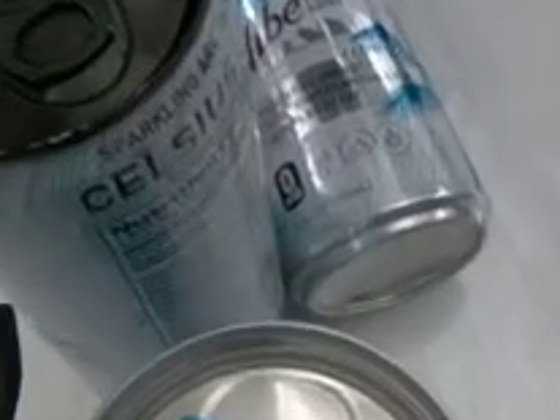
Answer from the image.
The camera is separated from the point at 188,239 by 14.2 cm.
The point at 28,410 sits 25.9 cm from the camera.
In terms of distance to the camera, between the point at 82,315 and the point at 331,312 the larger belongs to the point at 331,312.
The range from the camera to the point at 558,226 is 27.3 cm.
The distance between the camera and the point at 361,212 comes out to 21.8 cm.
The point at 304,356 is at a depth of 11.6 cm.
